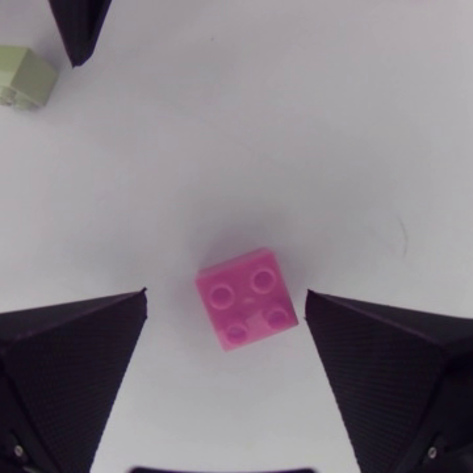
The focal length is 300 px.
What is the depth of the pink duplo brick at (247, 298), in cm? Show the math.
True span ~ 3.1 cm
Endpoints: (208, 313), (286, 284)
Span in pixels = sqrt((286 - 208)**2 + (313 - 284)**2) = 83 px
Depth = focal length * true span / span in pixels = 300 * 3.1 / 83 = 11.2 cm
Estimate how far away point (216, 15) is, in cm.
12.4
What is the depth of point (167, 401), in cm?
12.7
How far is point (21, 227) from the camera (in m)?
0.121
